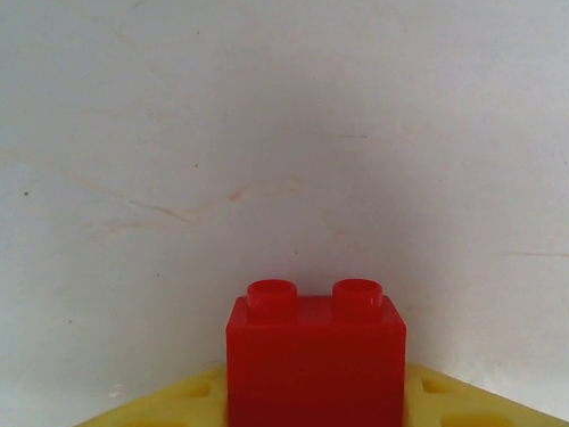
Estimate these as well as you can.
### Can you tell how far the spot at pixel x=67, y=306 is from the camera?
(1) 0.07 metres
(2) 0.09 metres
2

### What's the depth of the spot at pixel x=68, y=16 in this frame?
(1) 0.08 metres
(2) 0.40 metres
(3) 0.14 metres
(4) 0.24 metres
1

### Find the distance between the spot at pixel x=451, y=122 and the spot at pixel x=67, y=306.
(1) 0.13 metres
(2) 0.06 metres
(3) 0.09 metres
3

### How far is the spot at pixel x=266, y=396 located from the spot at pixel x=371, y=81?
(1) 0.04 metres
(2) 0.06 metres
2

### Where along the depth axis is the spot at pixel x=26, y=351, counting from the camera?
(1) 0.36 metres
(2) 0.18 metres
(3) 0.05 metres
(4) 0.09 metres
4

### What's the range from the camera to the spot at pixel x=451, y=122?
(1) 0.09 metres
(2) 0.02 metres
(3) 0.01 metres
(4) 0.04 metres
1

